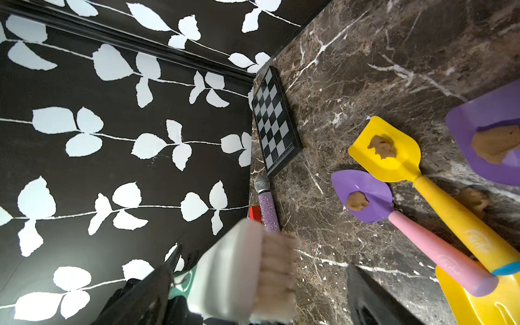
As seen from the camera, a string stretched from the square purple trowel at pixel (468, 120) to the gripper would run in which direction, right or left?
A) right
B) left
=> B
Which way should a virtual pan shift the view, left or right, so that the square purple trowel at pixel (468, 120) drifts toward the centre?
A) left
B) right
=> B
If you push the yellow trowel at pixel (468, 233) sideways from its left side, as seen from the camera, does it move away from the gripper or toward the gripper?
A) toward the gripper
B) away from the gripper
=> B
